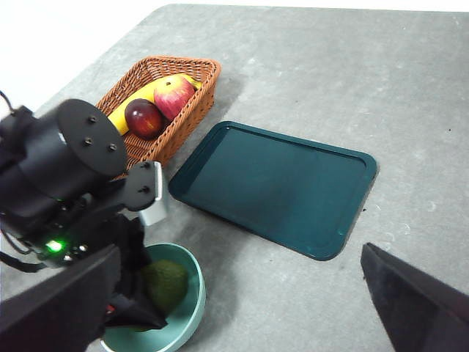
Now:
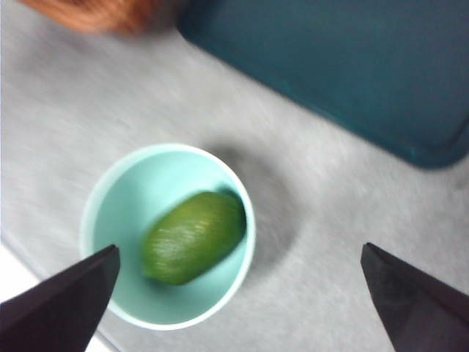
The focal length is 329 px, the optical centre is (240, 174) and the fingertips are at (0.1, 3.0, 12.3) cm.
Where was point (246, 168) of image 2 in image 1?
[210, 271]
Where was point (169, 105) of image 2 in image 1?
[161, 236]
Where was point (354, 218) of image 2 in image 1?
[280, 296]
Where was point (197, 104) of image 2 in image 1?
[178, 234]
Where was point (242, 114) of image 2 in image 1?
[208, 237]
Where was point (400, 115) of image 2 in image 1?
[301, 229]
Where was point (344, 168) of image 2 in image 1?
[272, 264]
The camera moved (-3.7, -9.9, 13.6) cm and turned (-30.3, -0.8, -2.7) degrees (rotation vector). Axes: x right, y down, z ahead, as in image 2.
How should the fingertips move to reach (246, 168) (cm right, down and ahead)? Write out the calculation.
Match in image 1: (210, 271)
Lens distortion: small
With the camera's turn undone = (210, 271) rotated by (30.3, 0.8, 2.7) degrees = (215, 91)
Parallax in y = 91 - 168 = -77 px
Pixels from centre = 91 - 174 = -83 px
Depth = (focal length * move down - pixels from centre * move ahead) / parallax = (329 * (-9.9) - (-83) * 13.6) / (-77) = (-3257.1 - (-1128.8)) / (-77) = -2128.3 / (-77) = 27.6 cm
Right of the camera = (x - centre x) * depth / focal length = (246 - 240) * 27.6 / 329 = 0.5 cm
Down from the camera = (y - centre y) * depth / focal length = (168 - 174) * 27.6 / 329 = -0.5 cm
From the fingertips = (right, down, depth) - fingertips = (0.5, -0.5, 27.6) - (0.1, 3.0, 12.3) = (0.4, -3.5, 15.3) cm
Between the fingers? no
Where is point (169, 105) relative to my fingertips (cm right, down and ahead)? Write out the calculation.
Match in image 1: (161, 236)
Lens distortion: small
With the camera's turn undone = (161, 236) rotated by (30.3, 0.8, 2.7) degrees = (164, 53)
Parallax in y = 53 - 105 = -52 px
Pixels from centre = 53 - 174 = -121 px
Depth = (focal length * move down - pixels from centre * move ahead) / parallax = (329 * (-9.9) - (-121) * 13.6) / (-52) = (-3257.1 - (-1645.6)) / (-52) = -1611.5 / (-52) = 31.0 cm
Right of the camera = (x - centre x) * depth / focal length = (169 - 240) * 31.0 / 329 = -6.7 cm
Down from the camera = (y - centre y) * depth / focal length = (105 - 174) * 31.0 / 329 = -6.5 cm
From the fingertips = (right, down, depth) - fingertips = (-6.7, -6.5, 31.0) - (0.1, 3.0, 12.3) = (-6.8, -9.5, 18.7) cm
Between the fingers? no
